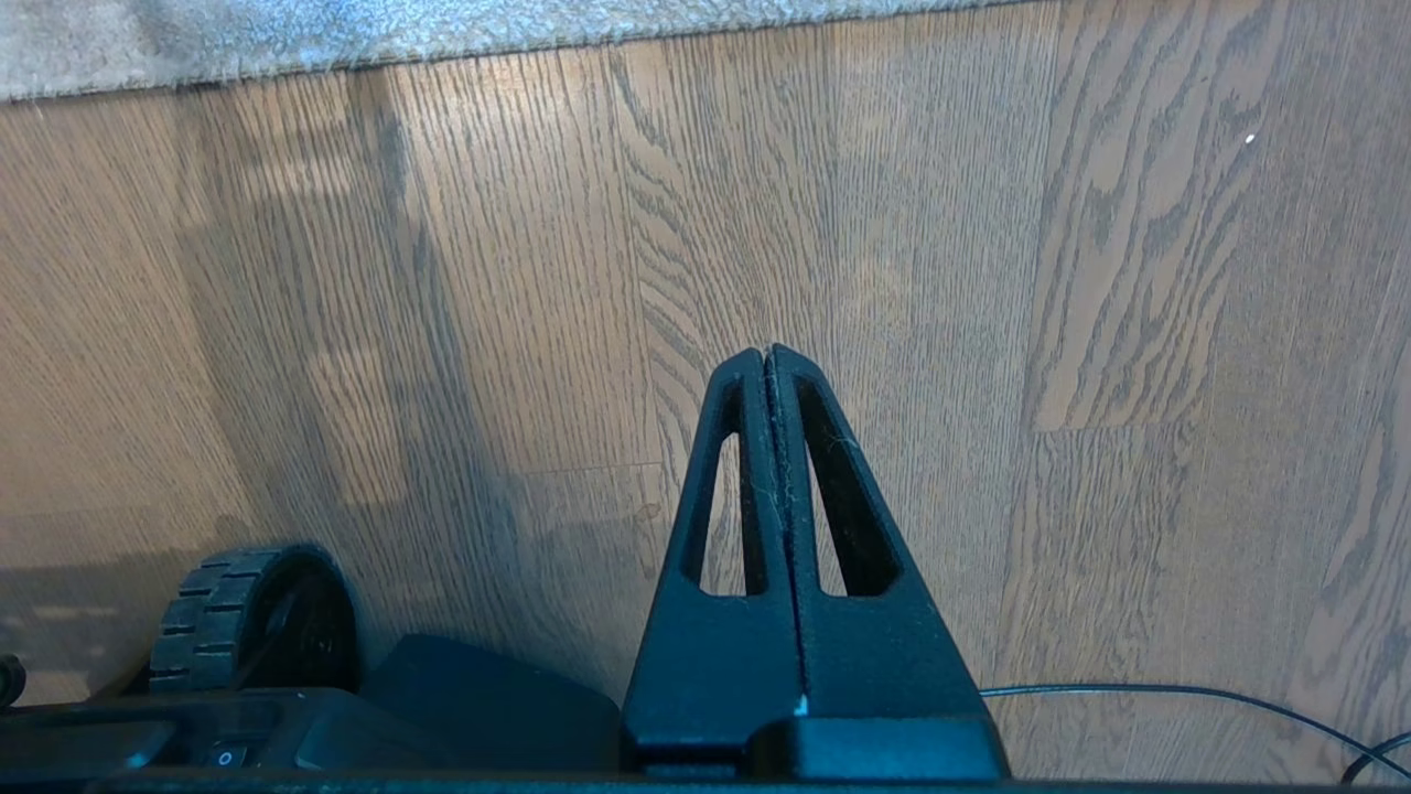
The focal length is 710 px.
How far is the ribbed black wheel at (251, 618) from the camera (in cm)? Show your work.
Actual size ≈ 12.4 cm
Edge pixels: (162, 620), (353, 616)
Size in pixels = √((353 − 162)² + (620 − 616)²) = 191 px
Distance = focal length × actual size / size in pixels = 710 × 12.4 / 191 = 46.1 cm
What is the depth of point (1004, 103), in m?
0.403
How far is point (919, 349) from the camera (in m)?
0.462
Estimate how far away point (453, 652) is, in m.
0.530
